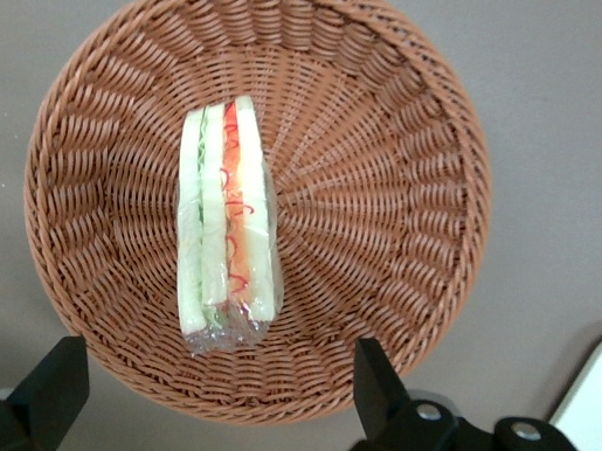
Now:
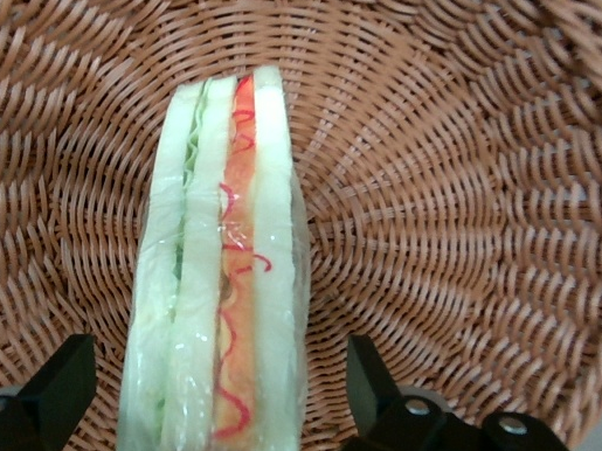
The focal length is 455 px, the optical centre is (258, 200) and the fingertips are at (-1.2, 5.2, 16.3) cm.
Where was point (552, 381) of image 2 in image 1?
[439, 279]
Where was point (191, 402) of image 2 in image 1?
[216, 278]
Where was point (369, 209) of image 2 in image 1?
[317, 181]
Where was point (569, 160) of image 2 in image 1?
[434, 139]
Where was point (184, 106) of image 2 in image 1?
[193, 125]
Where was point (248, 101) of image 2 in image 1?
[233, 118]
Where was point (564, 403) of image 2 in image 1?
[446, 291]
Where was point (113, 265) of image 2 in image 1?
[151, 235]
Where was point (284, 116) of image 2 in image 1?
[256, 126]
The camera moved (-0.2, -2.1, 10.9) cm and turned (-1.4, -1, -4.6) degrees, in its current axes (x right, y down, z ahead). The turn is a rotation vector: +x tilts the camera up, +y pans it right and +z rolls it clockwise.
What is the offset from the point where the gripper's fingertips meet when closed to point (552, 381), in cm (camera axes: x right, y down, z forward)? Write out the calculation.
Match in image 1: (439, 279)
Lens distortion: small
Corrected for the turn = (439, 279) rotated by (1.4, 1, 4.6) degrees = (441, 283)
Disparity in x = 441 − 552 = -111 px
Pixels from centre = 441 − 258 = 183 px
Depth = (focal length × move right − pixels from centre × move ahead) / disparity = (455 × (-0.2) − 183 × 10.9) / (-111) = (-91 − 1994.7) / (-111) = -2085.7 / (-111) = 18.8 cm
Right of the camera = (x − centre x) × depth / focal length = (552 − 258) × 18.8 / 455 = 12.1 cm
Down from the camera = (y − centre y) × depth / focal length = (381 − 200) × 18.8 / 455 = 7.5 cm
Offset = (right, down, depth) − fingertips = (12.1, 7.5, 18.8) − (-1.2, 5.2, 16.3) = (13.3, 2.3, 2.5) cm
If I closed now, would that point be between the fingertips? no
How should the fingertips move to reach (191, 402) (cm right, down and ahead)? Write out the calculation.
Match in image 1: (216, 278)
Lens distortion: small
Corrected for the turn = (216, 278) rotated by (1.4, 1, 4.6) degrees = (218, 263)
Disparity in y = 263 − 402 = -139 px
Pixels from centre = 263 − 200 = 63 px
Depth = (focal length × move down − pixels from centre × move ahead) / disparity = (455 × (-2.1) − 63 × 10.9) / (-139) = (-955.5 − 686.7) / (-139) = -1642.2 / (-139) = 11.8 cm
Right of the camera = (x − centre x) × depth / focal length = (191 − 258) × 11.8 / 455 = -1.7 cm
Down from the camera = (y − centre y) × depth / focal length = (402 − 200) × 11.8 / 455 = 5.2 cm
Offset = (right, down, depth) − fingertips = (-1.7, 5.2, 11.8) − (-1.2, 5.2, 16.3) = (-0.5, 0.0, -4.5) cm
If I closed now, would that point be between the fingertips? maybe
